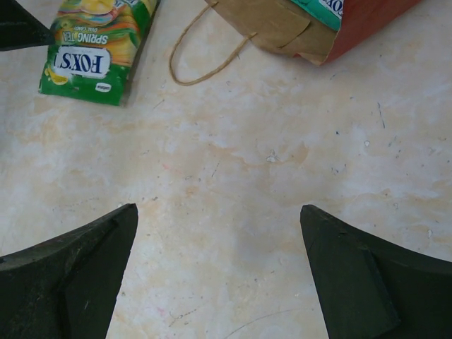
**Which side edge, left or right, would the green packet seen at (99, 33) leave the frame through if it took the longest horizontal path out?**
right

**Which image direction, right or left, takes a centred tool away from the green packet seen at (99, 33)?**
right

